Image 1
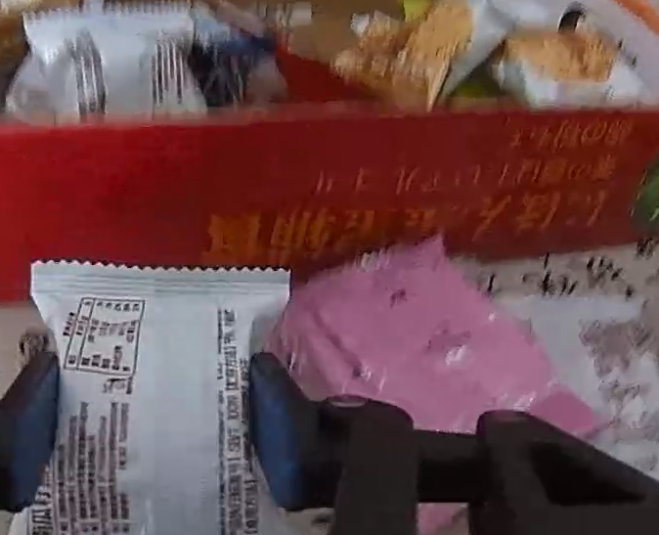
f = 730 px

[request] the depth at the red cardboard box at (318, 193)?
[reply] Looking through the camera, the red cardboard box at (318, 193) is about 0.217 m away.
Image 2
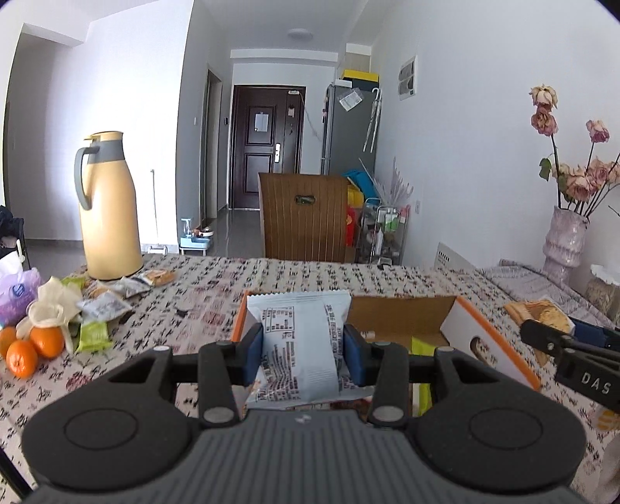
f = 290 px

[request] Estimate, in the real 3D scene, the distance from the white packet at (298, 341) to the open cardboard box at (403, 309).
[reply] Between the white packet at (298, 341) and the open cardboard box at (403, 309), the distance is 0.322 m.
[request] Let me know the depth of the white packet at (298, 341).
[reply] Relative to the camera, the white packet at (298, 341) sits at a depth of 0.126 m.
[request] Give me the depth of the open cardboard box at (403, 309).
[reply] The estimated depth of the open cardboard box at (403, 309) from the camera is 0.409 m.
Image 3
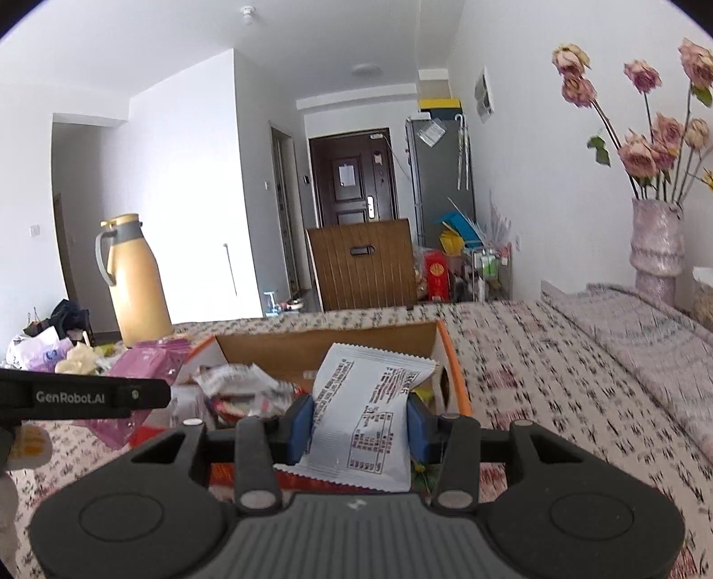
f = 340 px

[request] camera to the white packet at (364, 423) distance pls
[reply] Measured from the camera, the white packet at (364, 423) is 0.120 m away.
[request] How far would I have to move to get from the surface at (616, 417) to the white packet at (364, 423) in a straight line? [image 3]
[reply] The vector from the surface at (616, 417) to the white packet at (364, 423) has a length of 0.316 m.
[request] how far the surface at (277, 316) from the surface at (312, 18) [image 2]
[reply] A straight line from the surface at (277, 316) to the surface at (312, 18) would be 3.636 m long.
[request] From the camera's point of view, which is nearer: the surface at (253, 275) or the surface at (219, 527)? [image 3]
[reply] Weighing the surface at (253, 275) against the surface at (219, 527) for camera distance, the nearer is the surface at (219, 527).
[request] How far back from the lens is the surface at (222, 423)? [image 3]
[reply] Relative to the camera, the surface at (222, 423) sits at a depth of 0.270 m.
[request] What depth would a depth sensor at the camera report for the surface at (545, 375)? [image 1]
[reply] From where the picture was taken, the surface at (545, 375) is about 0.196 m away.
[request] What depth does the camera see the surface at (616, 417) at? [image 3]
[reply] The distance from the camera to the surface at (616, 417) comes out to 0.256 m.
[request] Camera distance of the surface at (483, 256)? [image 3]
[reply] The z-distance from the camera to the surface at (483, 256) is 1.852 m.
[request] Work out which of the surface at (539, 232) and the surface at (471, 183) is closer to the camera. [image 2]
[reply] Looking at the surface at (539, 232) and the surface at (471, 183), what sits nearer the lens is the surface at (539, 232).
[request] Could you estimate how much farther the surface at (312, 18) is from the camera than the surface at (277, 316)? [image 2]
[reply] The distance from the camera to the surface at (312, 18) exceeds that to the surface at (277, 316) by 2.327 m.
